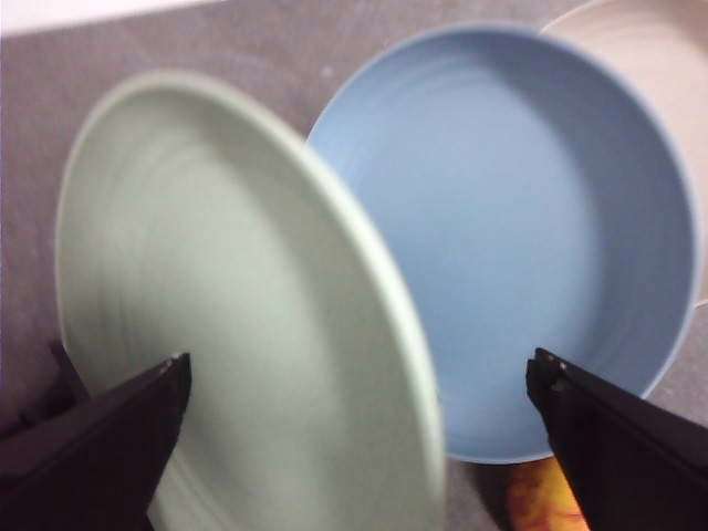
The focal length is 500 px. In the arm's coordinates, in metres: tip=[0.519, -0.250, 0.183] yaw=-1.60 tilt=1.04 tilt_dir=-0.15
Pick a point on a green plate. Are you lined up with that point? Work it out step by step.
Green plate: at (233, 299)
Where the gripper would land if lowered straight down: (342, 414)
Offset right in the picture ≈ -0.040 m
Offset up in the picture ≈ 0.048 m
Picture right, in the arm's axes = (cos(yaw), sin(yaw)) = (cos(-1.60), sin(-1.60)) = (-0.029, -1.000)
Picture up, in the arm's axes = (-sin(yaw), cos(yaw)) = (1.000, -0.029)
Move = offset right × picture right + offset up × picture up = -0.040 × (-0.029, -1.000) + 0.048 × (1.000, -0.029) = (0.049, 0.039) m
Target = tip + move = (0.519, -0.250) + (0.049, 0.039) = (0.568, -0.211) m
Length of the move = √(0.049² + 0.039²) = 0.063 m
Lined up (within 0.02 m)? 0.063 ≥ 0.02, so no
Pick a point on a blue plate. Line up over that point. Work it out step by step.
Blue plate: at (530, 221)
Where the gripper would land if lowered straight down: (342, 414)
Offset right in the picture ≈ 0.087 m
Offset up in the picture ≈ 0.100 m
Picture right, in the arm's axes = (cos(yaw), sin(yaw)) = (cos(-1.60), sin(-1.60)) = (-0.029, -1.000)
Picture up, in the arm's axes = (-sin(yaw), cos(yaw)) = (1.000, -0.029)
Move = offset right × picture right + offset up × picture up = 0.087 × (-0.029, -1.000) + 0.100 × (1.000, -0.029) = (0.097, -0.090) m
Target = tip + move = (0.519, -0.250) + (0.097, -0.090) = (0.616, -0.340) m
Length of the move = √(0.097² + (-0.090)²) = 0.132 m
Lined up before the move (within 0.02 m)? 0.132 ≥ 0.02, so no
